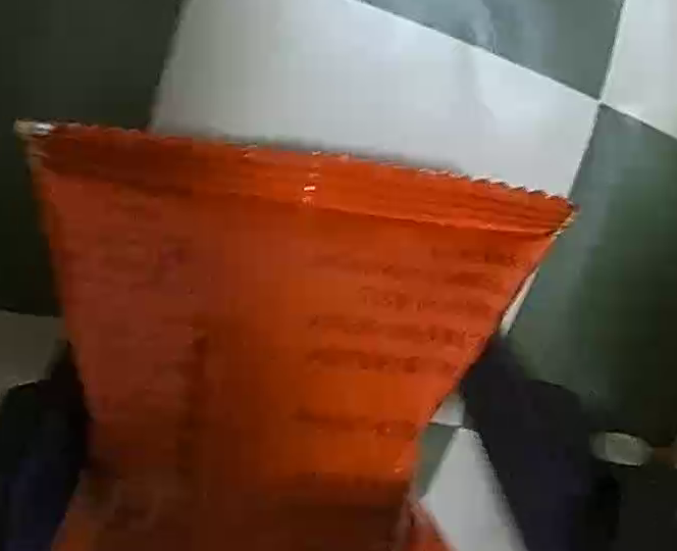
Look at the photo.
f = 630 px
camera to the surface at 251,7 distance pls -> Maybe 88 millimetres.
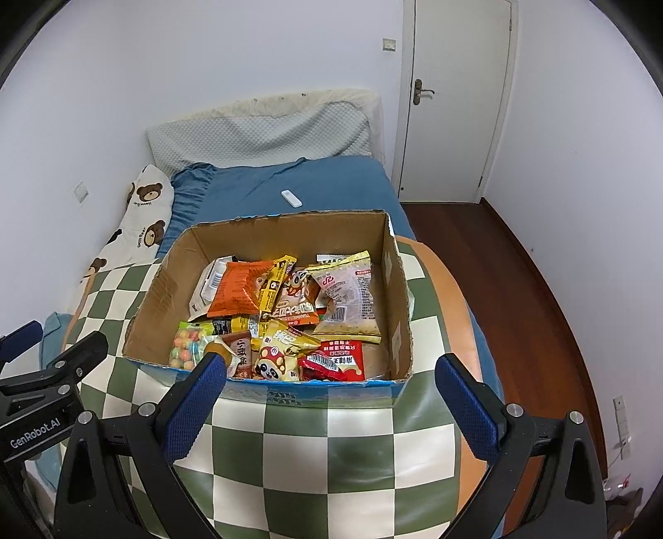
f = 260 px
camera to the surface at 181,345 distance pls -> Maybe 313 millimetres.
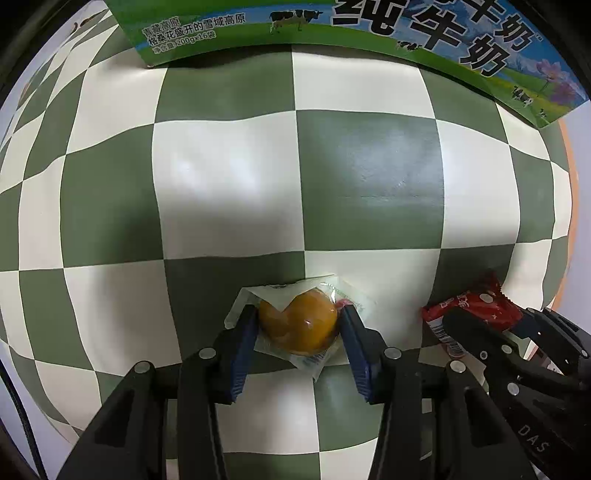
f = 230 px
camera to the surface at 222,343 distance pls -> Maybe 79 millimetres.
